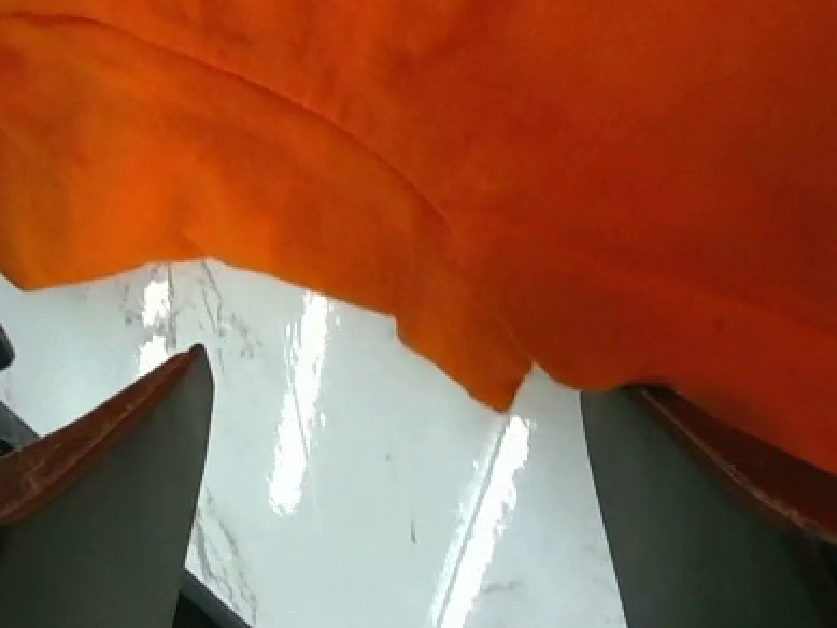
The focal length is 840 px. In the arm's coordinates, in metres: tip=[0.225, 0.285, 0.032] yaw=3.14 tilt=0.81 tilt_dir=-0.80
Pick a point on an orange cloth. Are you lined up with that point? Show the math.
Orange cloth: at (614, 61)
Spot straight below the gripper: (452, 338)
Gap right in the image ≈ 0.031 m
Gap up in the image ≈ 0.054 m
Image right, in the arm's axes = (cos(yaw), sin(yaw)) = (cos(3.14), sin(3.14)) = (-1.000, 0.002)
Image up, in the arm's axes = (-sin(yaw), cos(yaw)) = (-0.002, -1.000)
Move = gap right × image right + gap up × image up = 0.031 × (-1.000, 0.002) + 0.054 × (-0.002, -1.000) = (-0.031, -0.054) m
Goal = tip + move = (0.225, 0.285) + (-0.031, -0.054) = (0.194, 0.231) m
Length of the move = √((-0.031)² + (-0.054)²) = 0.062 m
Lined up (within 0.02 m)? 0.062 ≥ 0.02, so no
